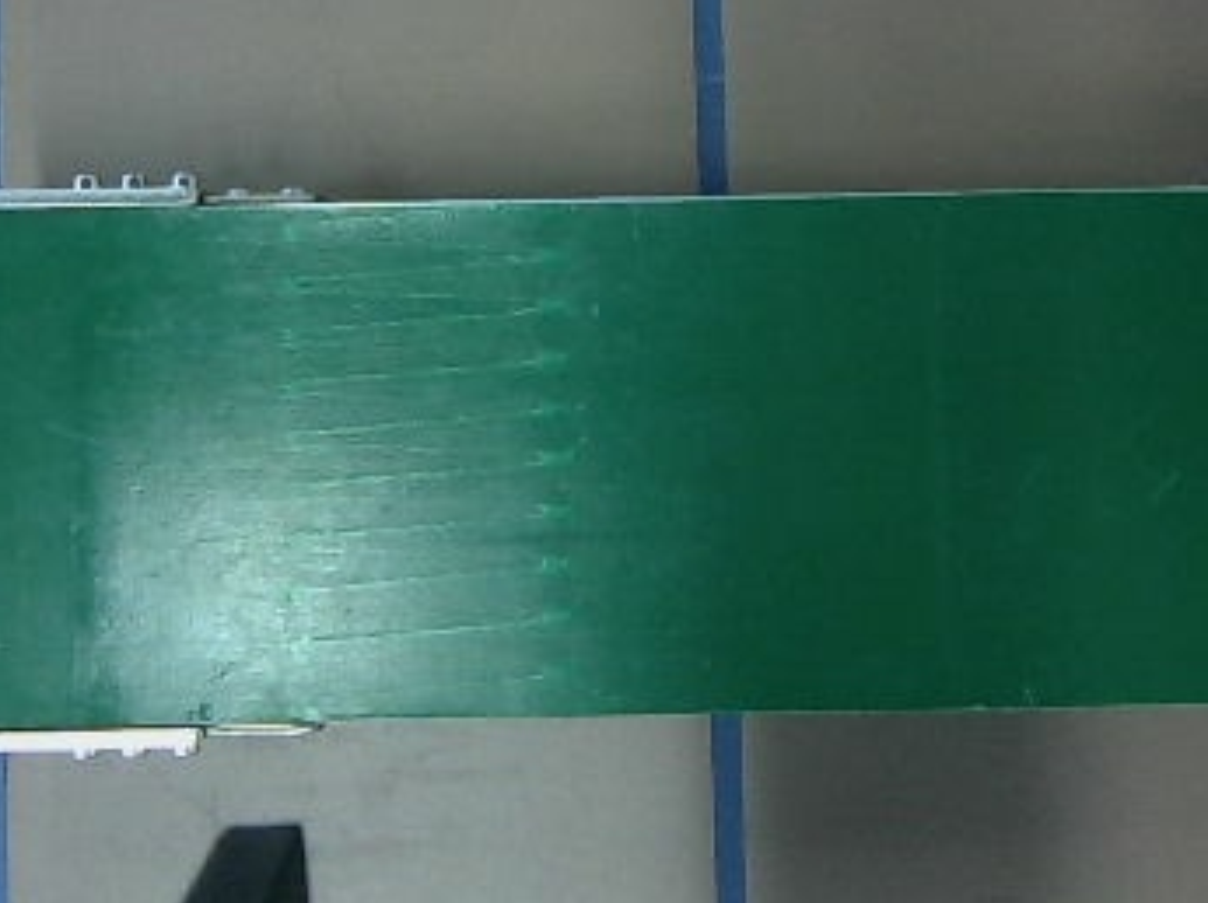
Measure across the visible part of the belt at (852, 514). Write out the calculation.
Physical size ≈ 14.8 cm
Edge pixels: (850, 197), (854, 708)
Size in pixels = √((854 - 850)² + (708 - 197)²) = 511 px
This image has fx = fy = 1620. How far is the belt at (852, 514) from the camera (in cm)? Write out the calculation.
Distance from the camera = focal length · physical size / size in pixels = 1620 · 14.8 / 511 = 46.9 cm
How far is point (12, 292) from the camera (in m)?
0.469
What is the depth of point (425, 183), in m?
0.541
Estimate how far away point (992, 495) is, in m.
0.470
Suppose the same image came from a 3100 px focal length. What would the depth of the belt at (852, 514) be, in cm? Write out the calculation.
Distance from the camera = focal length · physical size / size in pixels = 3100 · 14.8 / 511 = 89.8 cm
